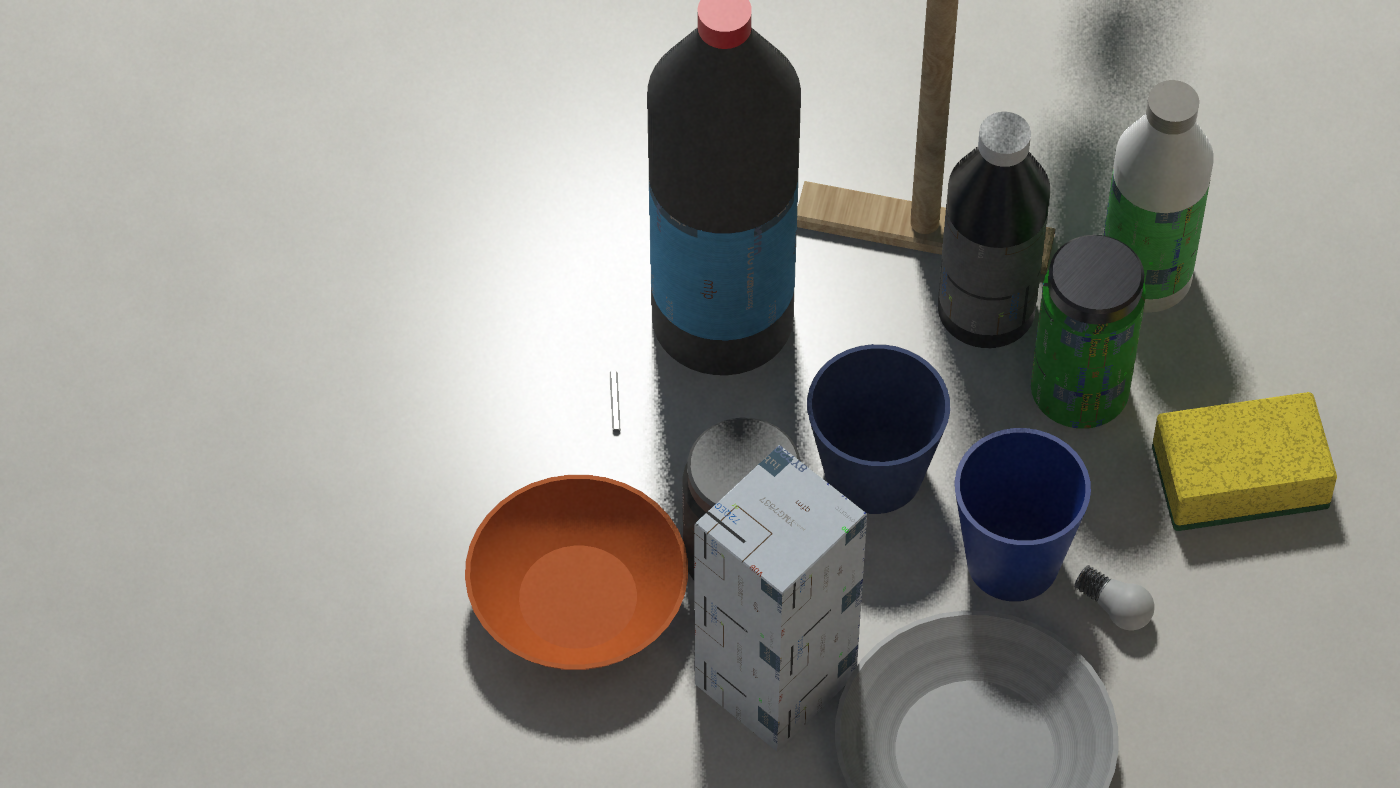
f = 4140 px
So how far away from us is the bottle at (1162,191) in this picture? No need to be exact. The bottle at (1162,191) is at a depth of 2.4 m.
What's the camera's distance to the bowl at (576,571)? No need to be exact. The bowl at (576,571) has a depth from the camera of 2.5 m.
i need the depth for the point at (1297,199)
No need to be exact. The camera depth at the point at (1297,199) is 2.6 m.
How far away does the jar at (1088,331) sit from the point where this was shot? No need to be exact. The z-distance from the camera to the jar at (1088,331) is 2.4 m.
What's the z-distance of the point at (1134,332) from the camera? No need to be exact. As far as I can tell, the point at (1134,332) is 2.4 m from the camera.
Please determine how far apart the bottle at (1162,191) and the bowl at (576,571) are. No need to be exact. The 3D distance between the bottle at (1162,191) and the bowl at (576,571) comes to 0.4 m.
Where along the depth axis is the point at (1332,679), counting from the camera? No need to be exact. The camera sees the point at (1332,679) at a depth of 2.4 m.
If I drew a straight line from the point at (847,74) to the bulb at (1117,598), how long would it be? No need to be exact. distance from the point at (847,74) to the bulb at (1117,598) is roughly 0.4 m
